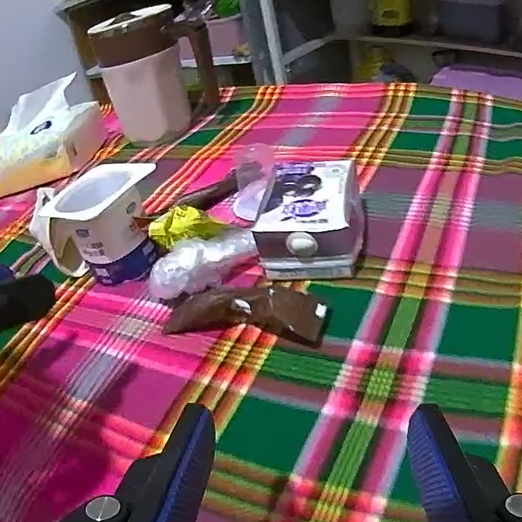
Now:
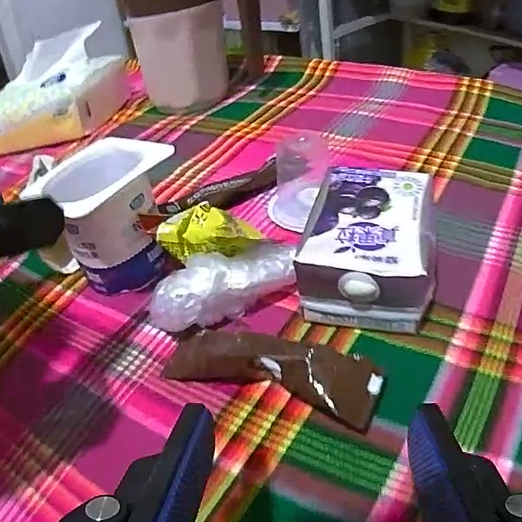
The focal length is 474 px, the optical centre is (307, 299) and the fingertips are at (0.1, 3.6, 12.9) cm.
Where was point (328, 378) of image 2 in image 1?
[286, 310]
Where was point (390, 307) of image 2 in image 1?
[328, 256]
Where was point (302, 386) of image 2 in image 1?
[268, 319]
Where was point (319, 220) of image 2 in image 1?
[269, 202]
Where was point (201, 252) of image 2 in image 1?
[184, 238]
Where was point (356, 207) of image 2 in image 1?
[296, 190]
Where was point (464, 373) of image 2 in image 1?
[392, 299]
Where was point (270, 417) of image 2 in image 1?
[247, 347]
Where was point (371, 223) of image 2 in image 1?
[307, 199]
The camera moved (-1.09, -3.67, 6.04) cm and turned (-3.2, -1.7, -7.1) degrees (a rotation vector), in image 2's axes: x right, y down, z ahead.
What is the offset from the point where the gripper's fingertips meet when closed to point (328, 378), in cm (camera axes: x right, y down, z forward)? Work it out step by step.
Same point in image 1: (286, 310)
Lens distortion: small
Without the rotation = (286, 310) rotated by (3.2, 1.7, 7.1) degrees = (300, 282)
Shift in y = 282 − 378 = -96 px
Pixels from centre = 282 − 299 = -17 px
Depth = (focal length × move down − pixels from centre × move ahead) / shift = (474 × (-3.67) − (-17) × 6.04) / (-96) = (-1739.58 − (-102.68)) / (-96) = -1636.9 / (-96) = 17.1 cm
Right of the camera = (x − centre x) × depth / focal length = (328 − 307) × 17.1 / 474 = 0.8 cm
Down from the camera = (y − centre y) × depth / focal length = (378 − 299) × 17.1 / 474 = 2.9 cm
Offset = (right, down, depth) − fingertips = (0.8, 2.9, 17.1) − (0.1, 3.6, 12.9) = (0.7, -0.7, 4.2) cm
Between the fingers? no
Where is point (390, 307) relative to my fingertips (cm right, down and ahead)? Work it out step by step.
Same point in image 1: (328, 256)
Lens distortion: small
Without the rotation = (328, 256) rotated by (3.2, 1.7, 7.1) degrees = (349, 233)
Shift in y = 233 − 307 = -74 px
Pixels from centre = 233 − 299 = -66 px
Depth = (focal length × move down − pixels from centre × move ahead) / shift = (474 × (-3.67) − (-66) × 6.04) / (-74) = (-1739.58 − (-398.64)) / (-74) = -1340.94 / (-74) = 18.1 cm
Right of the camera = (x − centre x) × depth / focal length = (390 − 307) × 18.1 / 474 = 3.2 cm
Down from the camera = (y − centre y) × depth / focal length = (307 − 299) × 18.1 / 474 = 0.3 cm
Offset = (right, down, depth) − fingertips = (3.2, 0.3, 18.1) − (0.1, 3.6, 12.9) = (3.1, -3.3, 5.2) cm
Between the fingers? no
